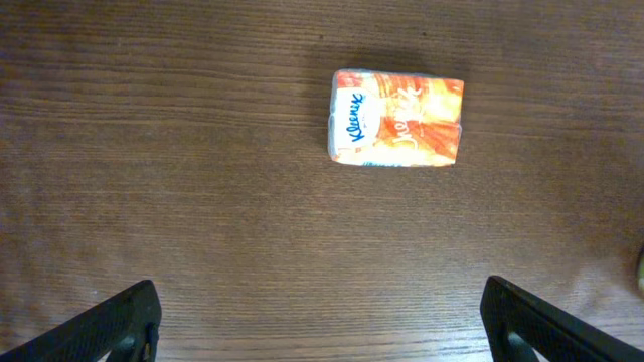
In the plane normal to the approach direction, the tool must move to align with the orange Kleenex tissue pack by 0.042 m right and 0.021 m up.
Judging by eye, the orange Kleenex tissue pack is 0.188 m from the camera.
